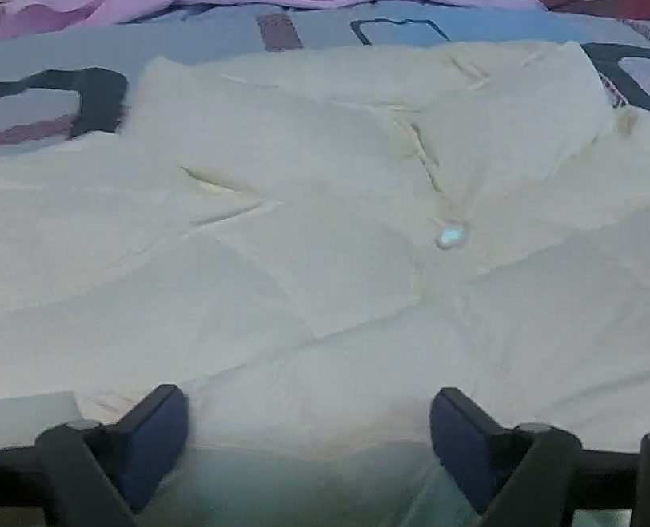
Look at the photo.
the surface at x=37, y=62 observed depth	359 millimeters
sensor-to-surface at x=190, y=274 distance	183 millimeters
depth of the surface at x=614, y=63	389 millimeters
the surface at x=324, y=158 to the surface at x=596, y=179 straight line	113 millimeters
